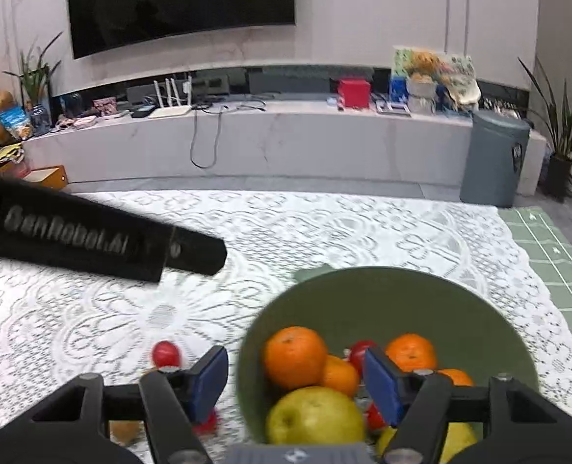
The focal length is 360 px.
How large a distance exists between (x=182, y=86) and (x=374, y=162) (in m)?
1.021

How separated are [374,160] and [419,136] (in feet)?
0.765

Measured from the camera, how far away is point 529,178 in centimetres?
148.3

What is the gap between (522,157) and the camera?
48.63 inches

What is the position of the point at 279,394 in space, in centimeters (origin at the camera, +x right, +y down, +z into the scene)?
(-0.5, 11.5, 24.3)

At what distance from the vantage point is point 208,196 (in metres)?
0.606

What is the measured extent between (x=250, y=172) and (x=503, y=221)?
51.96 inches

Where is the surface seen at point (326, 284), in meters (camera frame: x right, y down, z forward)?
(0.032, 0.041, 0.284)

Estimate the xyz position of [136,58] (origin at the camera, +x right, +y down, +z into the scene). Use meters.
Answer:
(-0.800, -0.947, 1.706)

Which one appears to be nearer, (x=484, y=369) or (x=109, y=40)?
(x=484, y=369)

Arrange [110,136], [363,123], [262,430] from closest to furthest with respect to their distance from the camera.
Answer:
[262,430], [363,123], [110,136]

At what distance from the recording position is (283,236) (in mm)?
489

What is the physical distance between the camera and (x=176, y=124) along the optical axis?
1.624 m

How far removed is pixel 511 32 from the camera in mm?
1378

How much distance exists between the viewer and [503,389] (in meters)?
0.073

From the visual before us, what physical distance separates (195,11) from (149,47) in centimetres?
34.3

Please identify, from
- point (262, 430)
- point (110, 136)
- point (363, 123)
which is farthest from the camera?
point (110, 136)

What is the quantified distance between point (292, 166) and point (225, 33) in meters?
0.759

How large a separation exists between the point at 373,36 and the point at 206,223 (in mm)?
1464

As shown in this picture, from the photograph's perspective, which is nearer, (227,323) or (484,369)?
(484,369)

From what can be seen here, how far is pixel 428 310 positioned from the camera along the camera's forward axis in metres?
0.278

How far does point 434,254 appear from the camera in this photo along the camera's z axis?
44.3 cm

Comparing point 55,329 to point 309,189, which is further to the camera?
point 309,189
